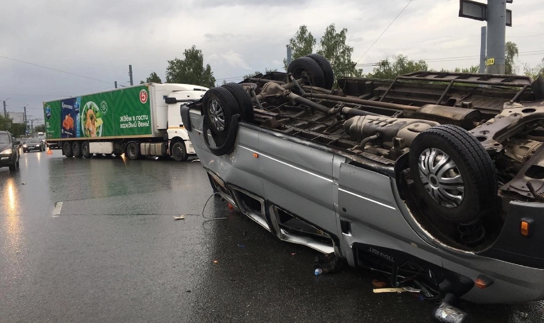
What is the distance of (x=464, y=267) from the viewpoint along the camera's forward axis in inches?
105

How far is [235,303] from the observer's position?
3418mm

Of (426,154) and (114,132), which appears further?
(114,132)

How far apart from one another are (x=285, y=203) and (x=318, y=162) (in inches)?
28.3

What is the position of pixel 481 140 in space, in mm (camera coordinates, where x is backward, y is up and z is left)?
(-2824, 145, -1445)

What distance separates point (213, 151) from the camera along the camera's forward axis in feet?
16.5

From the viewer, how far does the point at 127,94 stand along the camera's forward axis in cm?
1781

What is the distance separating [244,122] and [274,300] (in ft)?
6.37

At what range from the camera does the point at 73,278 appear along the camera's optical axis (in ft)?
13.4

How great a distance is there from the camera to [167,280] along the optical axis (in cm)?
395

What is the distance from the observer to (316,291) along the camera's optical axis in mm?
3537

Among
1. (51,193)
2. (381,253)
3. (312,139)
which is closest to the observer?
(381,253)

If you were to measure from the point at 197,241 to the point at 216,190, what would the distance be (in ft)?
3.60

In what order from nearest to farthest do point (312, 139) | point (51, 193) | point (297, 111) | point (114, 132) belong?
point (312, 139) → point (297, 111) → point (51, 193) → point (114, 132)

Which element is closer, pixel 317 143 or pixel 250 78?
pixel 317 143

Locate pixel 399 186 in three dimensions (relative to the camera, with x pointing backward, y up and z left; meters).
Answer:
(-2.83, -0.17, -0.88)

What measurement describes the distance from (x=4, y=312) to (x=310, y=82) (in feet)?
14.5

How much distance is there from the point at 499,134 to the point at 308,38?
98.0 feet

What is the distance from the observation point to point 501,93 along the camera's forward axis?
13.3 ft

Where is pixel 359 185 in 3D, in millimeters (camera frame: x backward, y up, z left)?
(-3119, -186, -664)

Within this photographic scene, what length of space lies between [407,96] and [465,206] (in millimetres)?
2749

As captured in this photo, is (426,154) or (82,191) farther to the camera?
(82,191)

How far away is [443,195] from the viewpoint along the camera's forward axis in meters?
2.55
